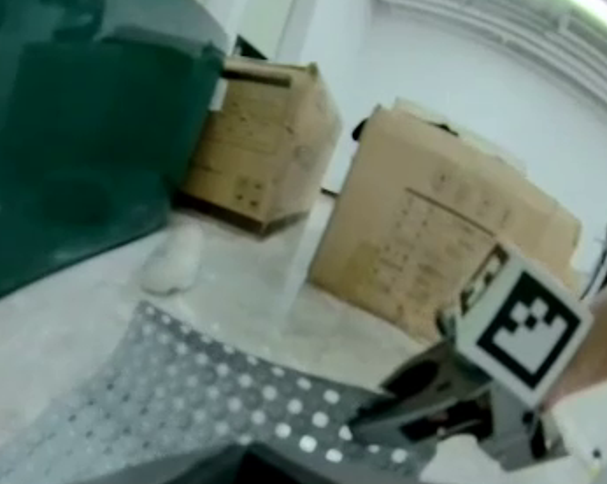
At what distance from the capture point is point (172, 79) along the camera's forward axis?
452mm

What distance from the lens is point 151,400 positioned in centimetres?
21.8

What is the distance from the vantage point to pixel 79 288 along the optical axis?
34.2 centimetres

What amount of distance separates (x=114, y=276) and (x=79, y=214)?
13.1 centimetres

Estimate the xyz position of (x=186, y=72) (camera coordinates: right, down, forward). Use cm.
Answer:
(-21.0, -35.2, 48.1)

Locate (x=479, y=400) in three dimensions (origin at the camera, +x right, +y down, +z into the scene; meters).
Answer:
(0.131, 0.101, 0.155)

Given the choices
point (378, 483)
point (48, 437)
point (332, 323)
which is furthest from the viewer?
point (332, 323)

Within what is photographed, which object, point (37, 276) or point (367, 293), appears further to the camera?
point (367, 293)

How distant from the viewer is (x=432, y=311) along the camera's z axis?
616mm

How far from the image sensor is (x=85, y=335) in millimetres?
263

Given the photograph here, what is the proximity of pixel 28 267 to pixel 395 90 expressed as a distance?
3486 millimetres

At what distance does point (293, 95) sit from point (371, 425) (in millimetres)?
770

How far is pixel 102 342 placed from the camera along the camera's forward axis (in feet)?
0.87

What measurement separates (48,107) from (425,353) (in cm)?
51.7

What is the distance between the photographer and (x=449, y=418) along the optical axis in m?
0.16

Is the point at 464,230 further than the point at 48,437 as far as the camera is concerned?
Yes

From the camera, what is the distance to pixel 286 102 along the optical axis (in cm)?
73.2

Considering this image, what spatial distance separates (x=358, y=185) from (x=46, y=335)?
0.64m

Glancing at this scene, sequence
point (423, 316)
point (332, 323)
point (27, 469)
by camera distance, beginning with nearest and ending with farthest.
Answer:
point (27, 469)
point (332, 323)
point (423, 316)

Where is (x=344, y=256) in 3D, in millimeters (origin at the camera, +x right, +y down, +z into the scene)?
(99, 34, 650)

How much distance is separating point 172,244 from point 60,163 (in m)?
0.22

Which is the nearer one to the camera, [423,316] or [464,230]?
[464,230]

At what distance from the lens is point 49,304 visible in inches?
11.09
